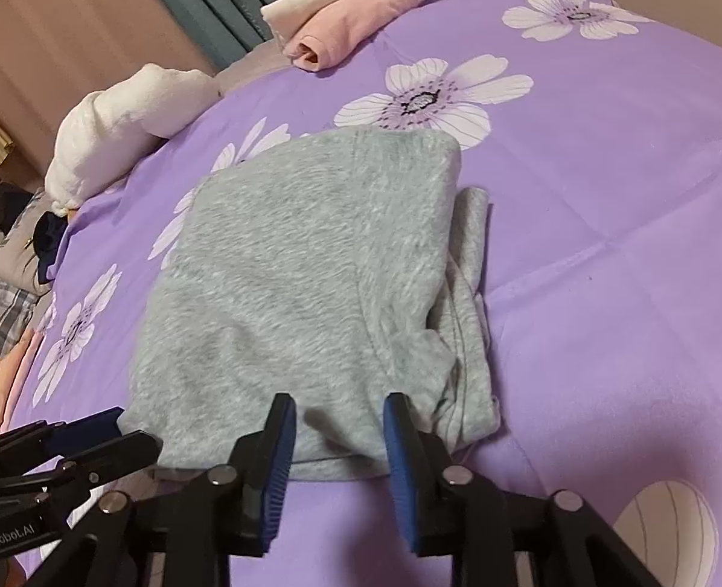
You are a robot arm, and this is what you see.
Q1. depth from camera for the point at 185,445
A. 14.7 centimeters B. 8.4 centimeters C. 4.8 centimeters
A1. A.

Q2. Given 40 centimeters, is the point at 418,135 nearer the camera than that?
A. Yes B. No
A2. A.

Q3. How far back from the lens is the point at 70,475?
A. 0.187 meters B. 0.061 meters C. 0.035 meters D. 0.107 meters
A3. D.

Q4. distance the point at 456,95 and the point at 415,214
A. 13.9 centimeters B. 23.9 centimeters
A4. B.

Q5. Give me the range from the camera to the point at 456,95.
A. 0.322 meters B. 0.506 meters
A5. A.

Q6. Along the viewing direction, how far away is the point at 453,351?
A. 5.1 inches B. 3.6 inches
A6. A.

